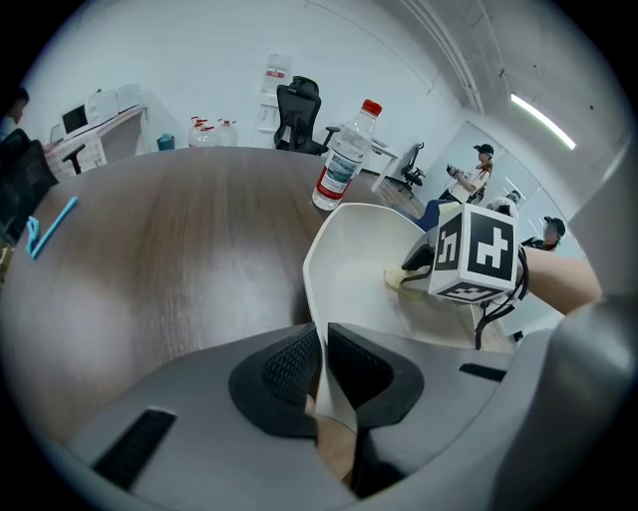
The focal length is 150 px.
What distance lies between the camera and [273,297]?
186 millimetres

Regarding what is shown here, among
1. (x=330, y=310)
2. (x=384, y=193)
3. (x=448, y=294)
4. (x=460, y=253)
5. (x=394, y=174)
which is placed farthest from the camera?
(x=394, y=174)

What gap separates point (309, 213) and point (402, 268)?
8.42 inches

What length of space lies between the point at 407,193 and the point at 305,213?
4481 mm

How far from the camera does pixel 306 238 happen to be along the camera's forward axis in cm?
26.2

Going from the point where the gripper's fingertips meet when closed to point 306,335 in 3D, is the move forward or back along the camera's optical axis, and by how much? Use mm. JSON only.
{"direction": "back", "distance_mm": 19}

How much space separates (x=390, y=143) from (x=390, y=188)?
1.05m

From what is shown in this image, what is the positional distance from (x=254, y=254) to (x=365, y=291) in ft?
0.61

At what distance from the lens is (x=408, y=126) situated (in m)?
2.44

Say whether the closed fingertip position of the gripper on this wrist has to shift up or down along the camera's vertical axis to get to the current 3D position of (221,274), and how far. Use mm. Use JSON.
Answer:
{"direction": "up", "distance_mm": 25}

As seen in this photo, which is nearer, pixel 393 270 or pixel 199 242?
pixel 199 242

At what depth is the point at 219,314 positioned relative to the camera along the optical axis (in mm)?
150

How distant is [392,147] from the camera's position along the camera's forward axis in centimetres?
279.7

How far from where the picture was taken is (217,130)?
1193 mm

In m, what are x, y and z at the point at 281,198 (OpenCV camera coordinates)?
(-0.083, -0.116, 0.302)

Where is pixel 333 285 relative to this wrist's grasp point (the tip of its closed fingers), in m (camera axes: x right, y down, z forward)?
(0.011, -0.004, 0.113)

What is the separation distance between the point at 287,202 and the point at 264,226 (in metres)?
0.09

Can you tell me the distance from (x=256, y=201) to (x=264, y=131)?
2.08 metres

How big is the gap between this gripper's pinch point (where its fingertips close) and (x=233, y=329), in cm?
11.8

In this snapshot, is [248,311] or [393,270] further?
[393,270]

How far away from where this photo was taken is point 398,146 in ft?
9.23

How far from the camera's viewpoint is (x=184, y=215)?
20.0 cm

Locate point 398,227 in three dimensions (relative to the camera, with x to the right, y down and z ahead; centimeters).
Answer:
(14.6, -5.0, 26.5)

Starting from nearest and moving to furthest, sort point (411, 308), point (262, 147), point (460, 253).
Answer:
point (460, 253)
point (411, 308)
point (262, 147)

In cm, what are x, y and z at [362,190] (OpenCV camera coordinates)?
(13.8, -21.1, 47.4)

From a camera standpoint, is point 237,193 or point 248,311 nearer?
point 248,311

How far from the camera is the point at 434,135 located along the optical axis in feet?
9.10
